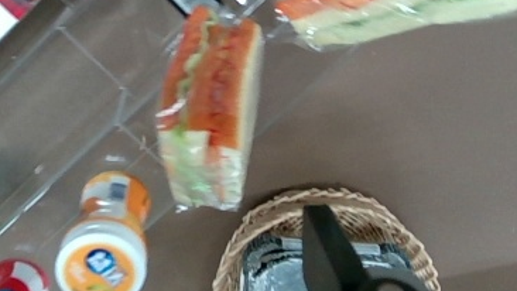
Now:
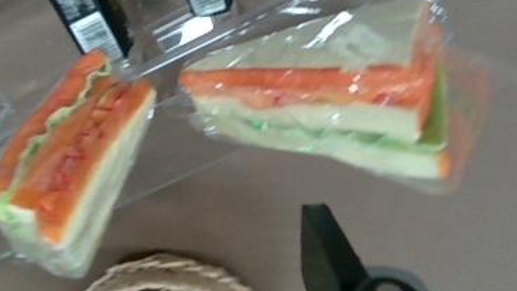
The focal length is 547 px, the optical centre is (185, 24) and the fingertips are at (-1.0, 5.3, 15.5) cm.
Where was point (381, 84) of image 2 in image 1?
out of view
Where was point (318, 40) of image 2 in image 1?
out of view
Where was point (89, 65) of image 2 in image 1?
[198, 19]
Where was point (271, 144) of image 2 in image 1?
[377, 35]
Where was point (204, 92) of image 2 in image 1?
[302, 13]
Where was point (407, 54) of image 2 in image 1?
out of view
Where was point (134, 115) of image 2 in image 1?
[252, 46]
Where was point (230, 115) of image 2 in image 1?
[332, 24]
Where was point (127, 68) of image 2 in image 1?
[227, 16]
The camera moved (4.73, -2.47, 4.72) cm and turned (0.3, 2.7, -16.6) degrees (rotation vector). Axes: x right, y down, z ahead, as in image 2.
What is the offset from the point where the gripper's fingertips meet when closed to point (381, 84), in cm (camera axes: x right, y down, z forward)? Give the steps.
In image 1: out of view, so can't triangulate
Estimated depth: about 23.0 cm
Right of the camera = (x - centre x) * depth / focal length = (381 - 185) * 23.0 / 547 = 8.2 cm
Down from the camera = (y - centre y) * depth / focal length = (84 - 24) * 23.0 / 547 = 2.5 cm
Offset = (right, down, depth) - fingertips = (8.2, 2.5, 23.0) - (-1.0, 5.3, 15.5) = (9.2, -2.8, 7.5) cm
Would closing now pinch that exact spot? no
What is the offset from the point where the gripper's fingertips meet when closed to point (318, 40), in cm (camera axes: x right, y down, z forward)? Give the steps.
In image 1: out of view, so can't triangulate
Estimated depth: about 28.2 cm
Right of the camera = (x - centre x) * depth / focal length = (318 - 185) * 28.2 / 547 = 6.9 cm
Down from the camera = (y - centre y) * depth / focal length = (40 - 24) * 28.2 / 547 = 0.8 cm
Offset = (right, down, depth) - fingertips = (6.9, 0.8, 28.2) - (-1.0, 5.3, 15.5) = (7.9, -4.5, 12.7) cm
Would closing now pinch that exact spot? no
